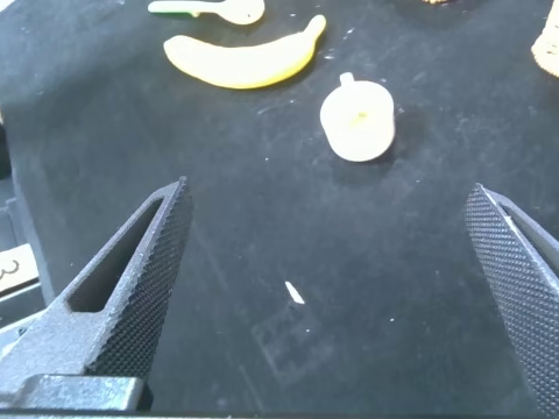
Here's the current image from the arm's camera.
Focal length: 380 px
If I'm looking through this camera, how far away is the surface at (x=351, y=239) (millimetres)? Estimated at 291 mm.
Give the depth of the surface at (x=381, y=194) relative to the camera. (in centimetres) I'd estimate 29.6 cm.
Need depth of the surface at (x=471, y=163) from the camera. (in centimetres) The depth is 28.1 cm.
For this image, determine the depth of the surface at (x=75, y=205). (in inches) The depth is 16.2 in.
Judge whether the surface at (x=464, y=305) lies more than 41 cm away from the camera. No
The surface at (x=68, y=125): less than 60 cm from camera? Yes
